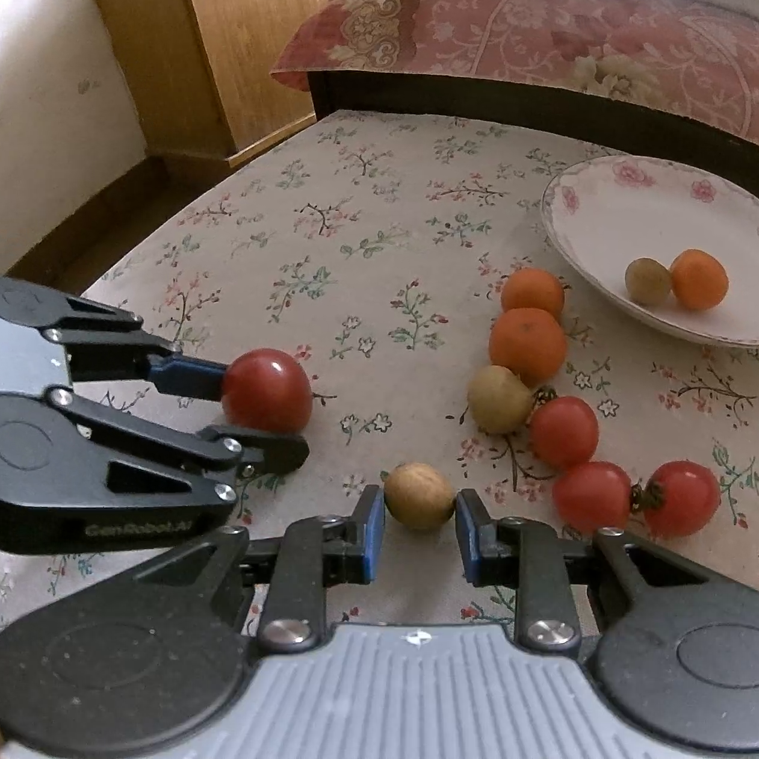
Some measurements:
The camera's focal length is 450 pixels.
> How far is the small brown round fruit from where the picture was taken? [m] A rough figure will do. Digits only.
0.15
> The small brown round fruit less wide than 0.01m?
no
